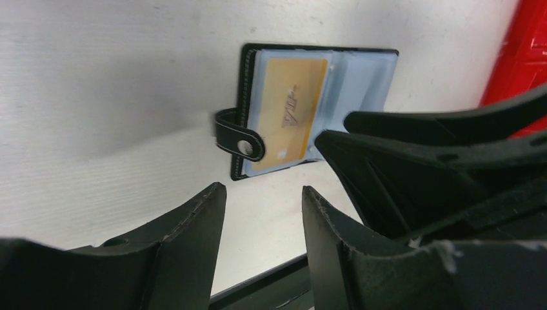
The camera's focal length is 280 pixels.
Need to know how much deeper the spot at <287, 291> is than the holder located at <316, 110>. In metres, please. Answer: 0.167
Give the 3D distance separating the spot at <287, 291> and the holder located at <316, 110>. In metres, please. Answer: 0.281
From the camera's point of view, which is nearer: the spot at <231, 206> or the spot at <127, 152>? Answer: spot at <127, 152>
Compare the spot at <120, 134> with the spot at <289, 68>: which one is closer to the camera? Answer: spot at <120, 134>
